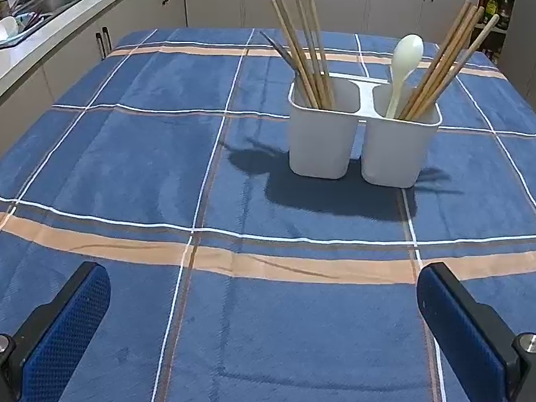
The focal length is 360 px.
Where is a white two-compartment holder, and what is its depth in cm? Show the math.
Pixel: (320, 135)
Opposite edges: (289, 120), (431, 138)
Size in pixels = sqrt((431 - 289)^2 + (138 - 120)^2) = 143 px
True size ≈ 14.2 cm
Distance = focal length * true size / size in pixels = 360 * 14.2 / 143 = 35.7 cm
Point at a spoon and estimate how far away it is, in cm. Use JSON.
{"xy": [409, 49], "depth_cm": 35.5}
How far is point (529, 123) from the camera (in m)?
0.490
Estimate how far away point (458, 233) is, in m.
0.333
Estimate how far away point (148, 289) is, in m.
0.286
